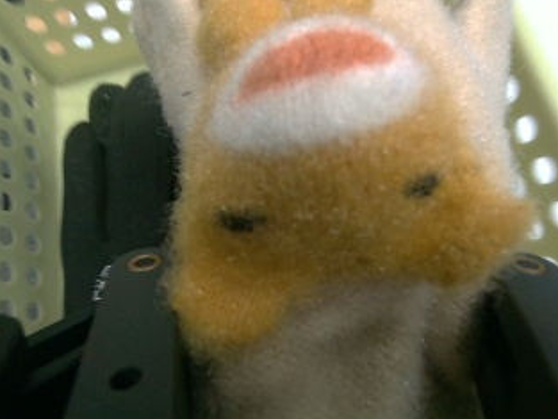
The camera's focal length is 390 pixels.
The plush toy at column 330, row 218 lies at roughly 0.057 metres from the camera.
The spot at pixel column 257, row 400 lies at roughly 0.069 metres from the camera.
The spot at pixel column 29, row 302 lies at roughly 0.166 metres from the camera.
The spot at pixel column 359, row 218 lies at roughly 0.057 metres from the camera.
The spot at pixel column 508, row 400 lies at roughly 0.063 metres from the camera.
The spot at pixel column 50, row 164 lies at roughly 0.202 metres from the camera.
